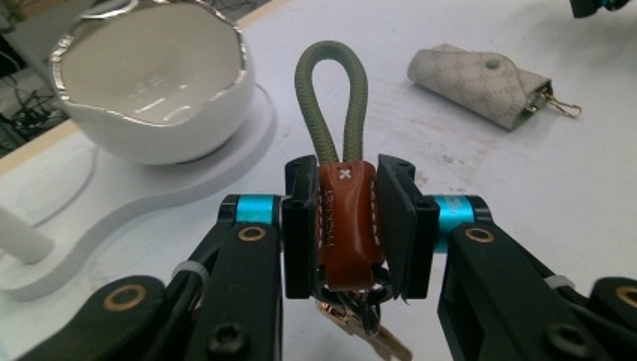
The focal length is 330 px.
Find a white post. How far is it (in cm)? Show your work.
Location: (24, 244)
Opposite edges: (9, 253), (27, 225)
Apparent size = sqrt((27 - 9)**2 + (253 - 225)**2) = 33 px
Physical size ~ 2.0 cm
Depth = focal length * physical size / apparent size = 330 * 2.0 / 33 = 20.0 cm
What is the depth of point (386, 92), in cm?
31.5
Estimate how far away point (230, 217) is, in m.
0.088
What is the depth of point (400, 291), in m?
0.086
